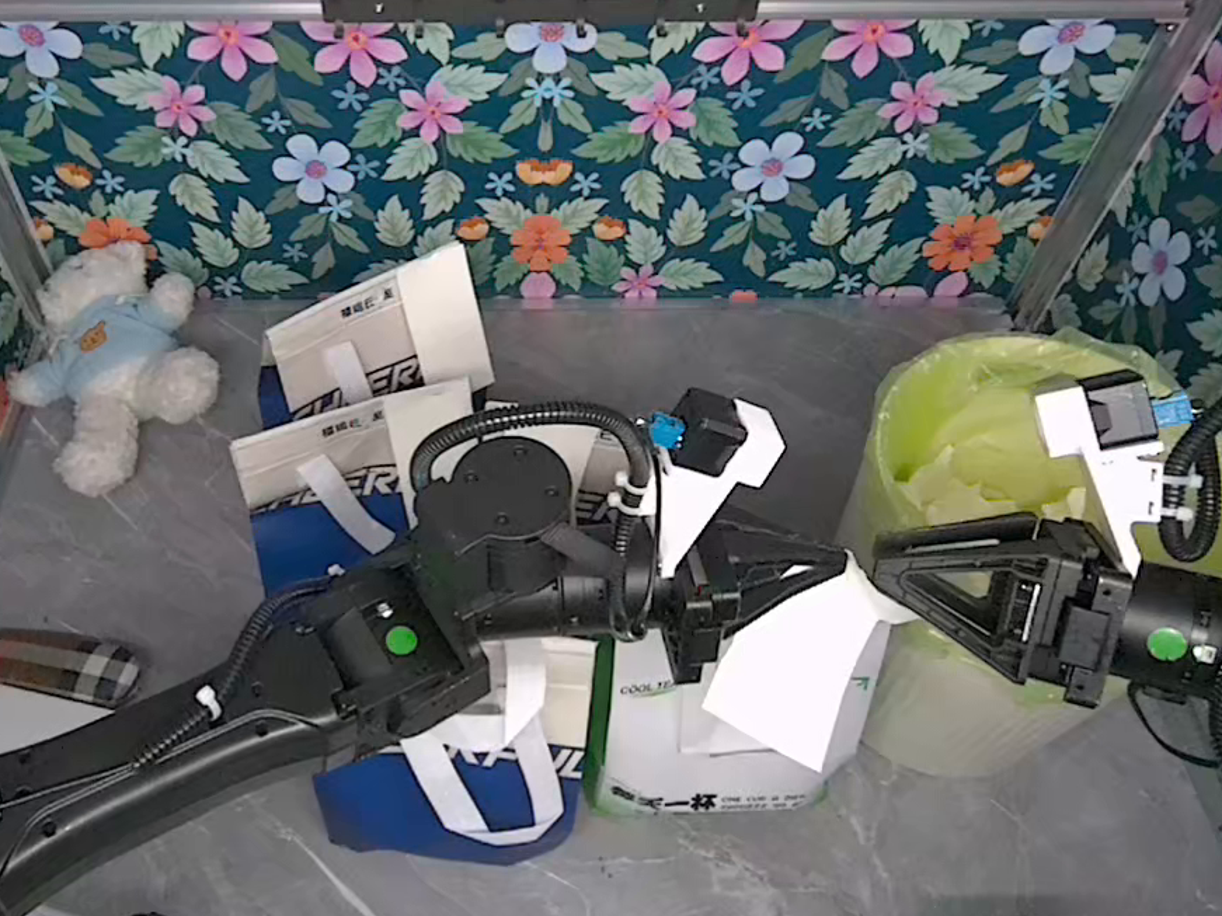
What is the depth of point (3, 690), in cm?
88.0
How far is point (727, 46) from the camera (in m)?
1.013
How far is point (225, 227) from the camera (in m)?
1.179
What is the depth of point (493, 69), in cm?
102.9
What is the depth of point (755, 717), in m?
0.558
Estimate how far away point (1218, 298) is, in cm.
96.3
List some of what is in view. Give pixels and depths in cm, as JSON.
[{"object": "white teddy bear blue shirt", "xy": [118, 361], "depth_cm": 107.1}]
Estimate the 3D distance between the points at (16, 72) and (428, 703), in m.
0.840
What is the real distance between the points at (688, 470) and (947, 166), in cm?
80.2
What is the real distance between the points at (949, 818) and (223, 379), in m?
0.766
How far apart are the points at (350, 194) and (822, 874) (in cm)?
81.2
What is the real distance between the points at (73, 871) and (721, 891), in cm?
56.2
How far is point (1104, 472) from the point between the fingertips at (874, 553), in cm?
11.0
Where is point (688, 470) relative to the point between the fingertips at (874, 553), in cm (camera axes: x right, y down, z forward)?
-10.1, -4.4, -3.1
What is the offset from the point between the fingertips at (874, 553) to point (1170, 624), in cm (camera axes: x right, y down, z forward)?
10.8, 2.3, -6.3
